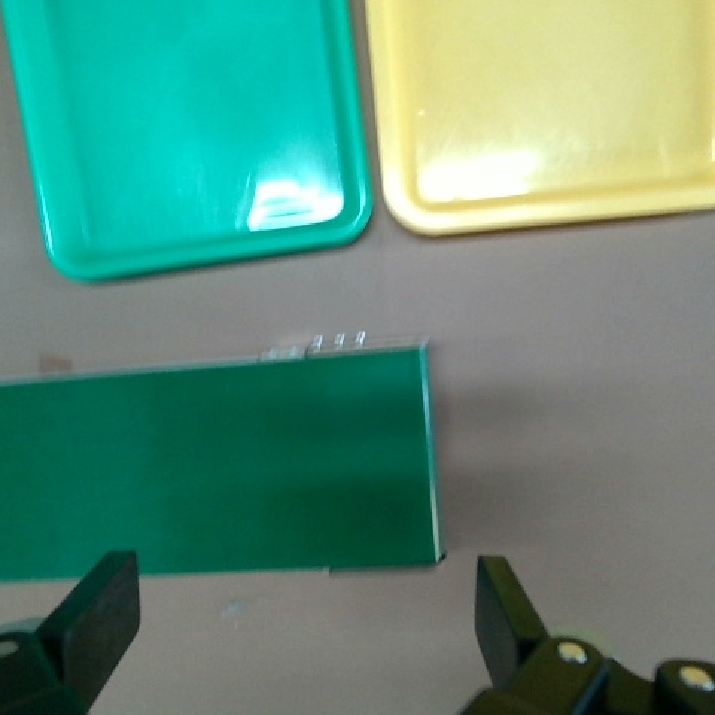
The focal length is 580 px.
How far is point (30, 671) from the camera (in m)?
0.101
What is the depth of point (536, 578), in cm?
46.2
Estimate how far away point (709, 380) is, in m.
0.430
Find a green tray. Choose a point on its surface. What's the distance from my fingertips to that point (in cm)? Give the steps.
Where the fingertips would meet: pixel (313, 569), depth: about 16.4 cm
Green tray: pixel (192, 125), depth: about 44.1 cm
Forward = object depth - fingertip depth = 44.1 - 16.4 = 27.7 cm
Right of the fingertips: about -11.1 cm
Down from the fingertips: about -24.0 cm
Total distance = sqrt(forward^2 + right^2 + down^2) = sqrt(27.7^2 + (-11.1)^2 + (-24.0)^2) = 38.3 cm
